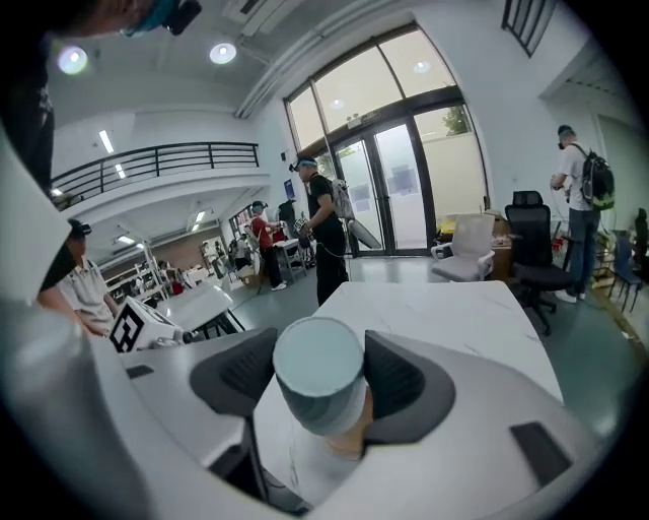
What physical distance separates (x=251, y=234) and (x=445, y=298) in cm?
269.4

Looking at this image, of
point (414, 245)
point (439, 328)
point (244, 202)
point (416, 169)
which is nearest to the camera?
point (439, 328)

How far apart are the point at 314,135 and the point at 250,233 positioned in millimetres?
2671

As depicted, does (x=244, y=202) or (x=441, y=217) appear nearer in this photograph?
(x=441, y=217)

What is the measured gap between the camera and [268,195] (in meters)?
4.178

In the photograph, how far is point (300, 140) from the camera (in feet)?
10.852

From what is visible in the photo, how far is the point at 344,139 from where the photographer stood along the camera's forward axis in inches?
104.49

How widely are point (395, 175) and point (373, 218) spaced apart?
926 mm

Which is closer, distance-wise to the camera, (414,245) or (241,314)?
(241,314)

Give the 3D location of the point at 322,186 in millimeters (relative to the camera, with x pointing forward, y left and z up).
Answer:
(1184, -7, 563)

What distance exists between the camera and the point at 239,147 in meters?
3.418

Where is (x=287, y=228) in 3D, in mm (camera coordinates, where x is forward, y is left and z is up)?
(3502, 811, 644)

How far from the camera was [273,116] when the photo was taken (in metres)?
3.079

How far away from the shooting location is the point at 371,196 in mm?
2787

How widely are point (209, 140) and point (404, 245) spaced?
516.4 centimetres

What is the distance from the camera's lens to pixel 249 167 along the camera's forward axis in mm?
3493

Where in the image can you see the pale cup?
(319, 385)

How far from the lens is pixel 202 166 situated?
109.87 inches
